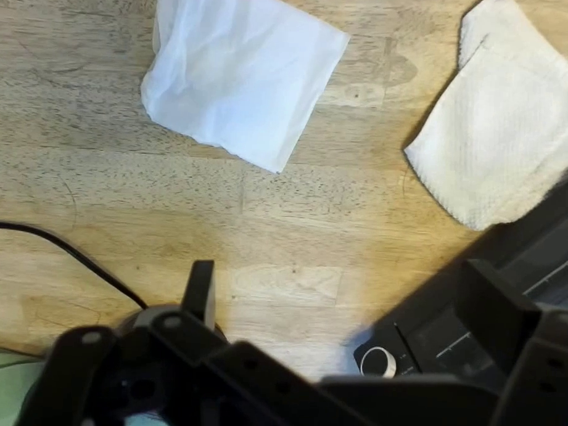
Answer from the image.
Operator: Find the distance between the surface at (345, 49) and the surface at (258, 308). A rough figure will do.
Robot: 13 inches
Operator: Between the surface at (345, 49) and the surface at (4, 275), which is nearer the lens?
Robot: the surface at (345, 49)
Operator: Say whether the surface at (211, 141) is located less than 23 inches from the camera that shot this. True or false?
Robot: true
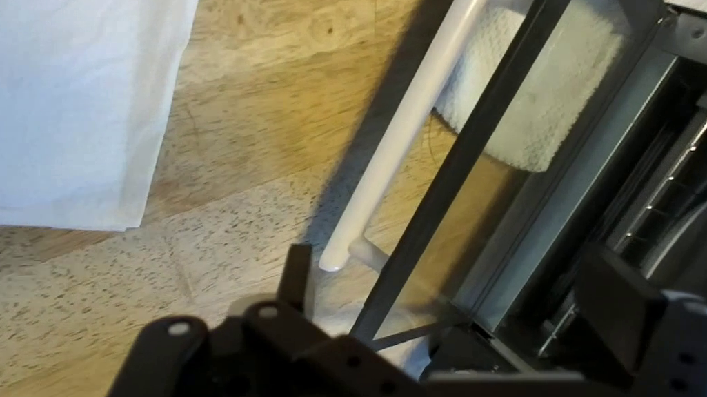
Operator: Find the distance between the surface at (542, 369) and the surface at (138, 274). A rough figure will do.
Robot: 12 inches
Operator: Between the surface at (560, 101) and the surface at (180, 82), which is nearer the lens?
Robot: the surface at (180, 82)
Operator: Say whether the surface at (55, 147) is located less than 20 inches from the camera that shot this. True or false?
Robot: true
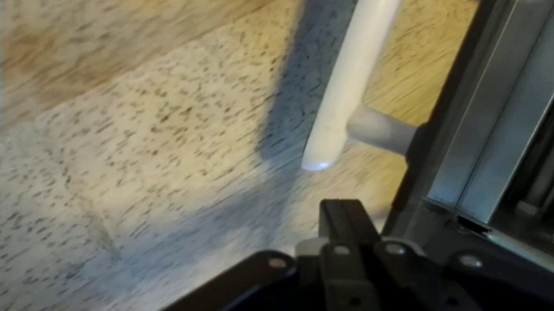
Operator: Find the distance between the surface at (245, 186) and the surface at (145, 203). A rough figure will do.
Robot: 2 inches
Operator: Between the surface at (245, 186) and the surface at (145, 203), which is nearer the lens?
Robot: the surface at (145, 203)
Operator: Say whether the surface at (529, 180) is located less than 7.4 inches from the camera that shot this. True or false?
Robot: false
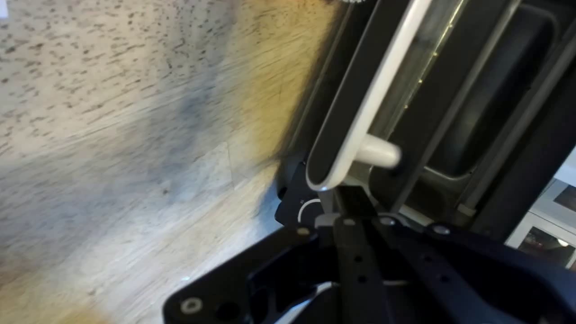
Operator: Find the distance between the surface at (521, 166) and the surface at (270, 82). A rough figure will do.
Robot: 8 inches
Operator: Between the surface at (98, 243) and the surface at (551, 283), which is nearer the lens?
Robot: the surface at (551, 283)
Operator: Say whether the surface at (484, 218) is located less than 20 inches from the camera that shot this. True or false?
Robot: true
